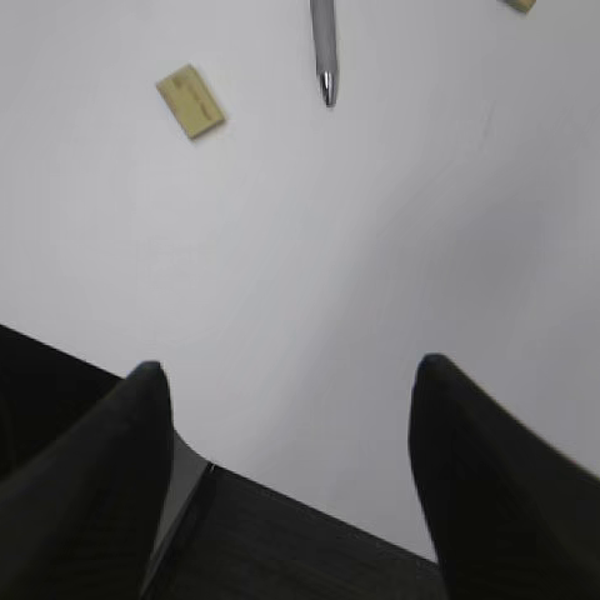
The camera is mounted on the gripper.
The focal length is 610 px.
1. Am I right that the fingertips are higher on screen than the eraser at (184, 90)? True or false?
false
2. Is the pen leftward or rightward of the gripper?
right
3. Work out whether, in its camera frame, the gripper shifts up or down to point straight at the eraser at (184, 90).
up
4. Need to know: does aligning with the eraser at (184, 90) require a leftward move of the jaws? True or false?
true
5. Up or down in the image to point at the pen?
up
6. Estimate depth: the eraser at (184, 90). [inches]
12.1 inches
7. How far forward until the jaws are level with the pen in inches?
9.0 inches
